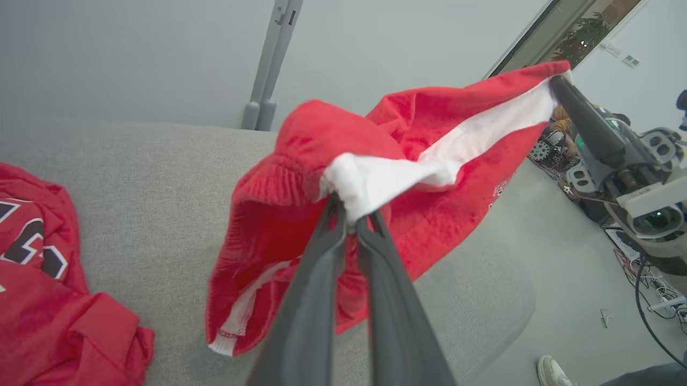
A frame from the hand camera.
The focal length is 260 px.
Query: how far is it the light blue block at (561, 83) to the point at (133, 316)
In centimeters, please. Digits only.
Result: Can't see any light blue block.
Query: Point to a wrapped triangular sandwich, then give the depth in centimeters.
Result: Wrapped triangular sandwich not found.
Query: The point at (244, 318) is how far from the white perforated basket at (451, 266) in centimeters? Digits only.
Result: No white perforated basket in this image.
